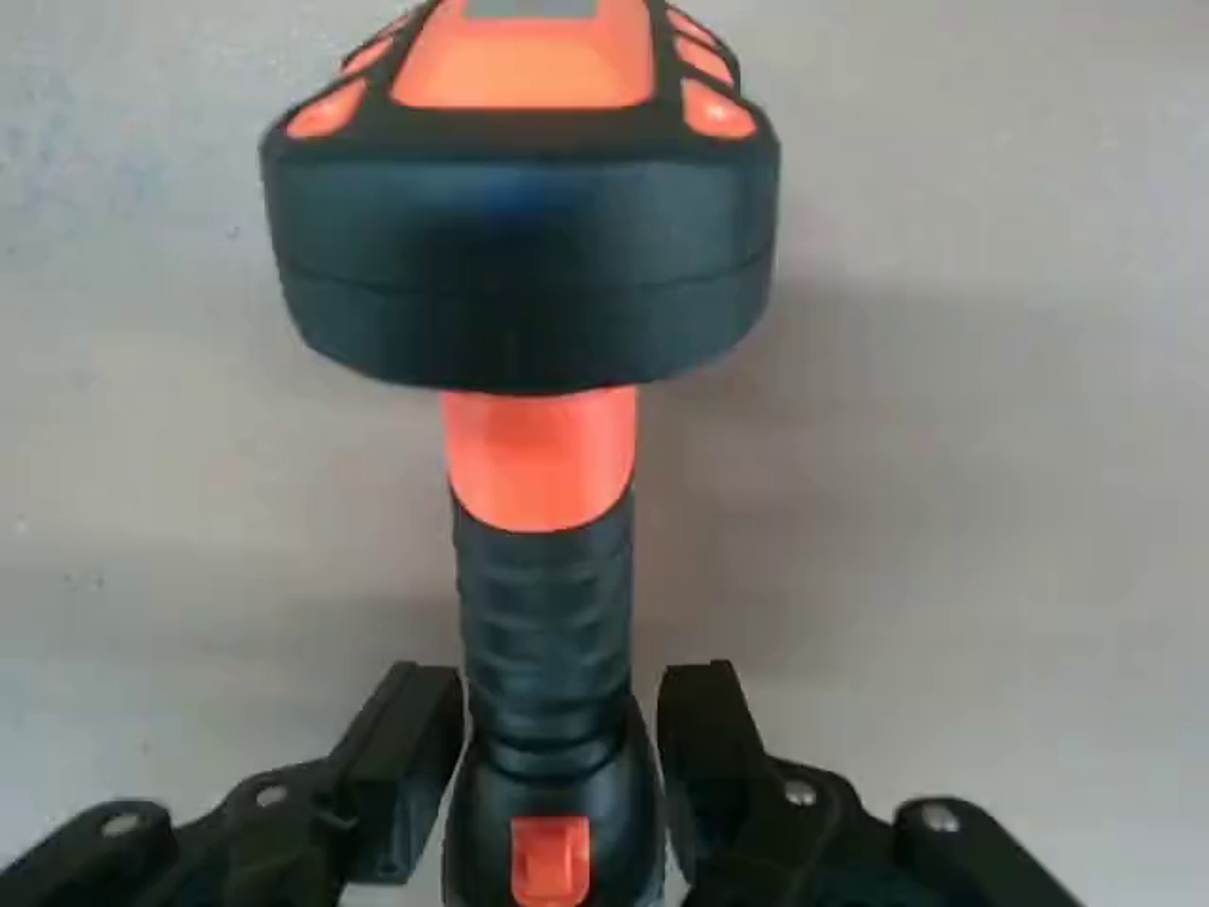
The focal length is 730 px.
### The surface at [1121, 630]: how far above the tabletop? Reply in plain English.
Measured up from the tabletop, the surface at [1121, 630] is at 0.0 centimetres.

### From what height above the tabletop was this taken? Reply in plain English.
The camera is 17.6 centimetres above the tabletop.

